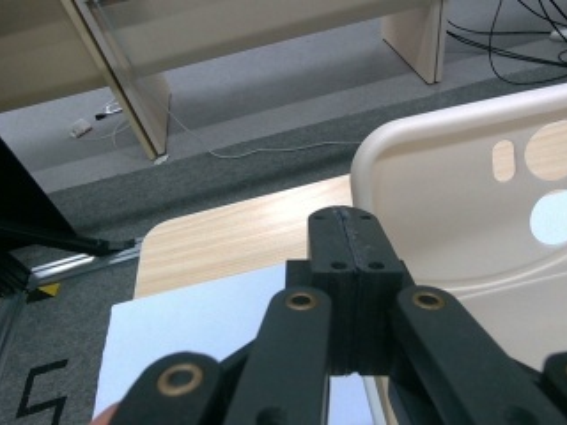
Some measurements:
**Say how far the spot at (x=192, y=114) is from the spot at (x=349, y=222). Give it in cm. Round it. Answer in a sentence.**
The spot at (x=192, y=114) and the spot at (x=349, y=222) are 179 cm apart.

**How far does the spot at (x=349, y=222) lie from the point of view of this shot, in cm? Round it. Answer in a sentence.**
Looking through the camera, the spot at (x=349, y=222) is about 10 cm away.

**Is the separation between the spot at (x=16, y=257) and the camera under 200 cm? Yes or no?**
Yes.

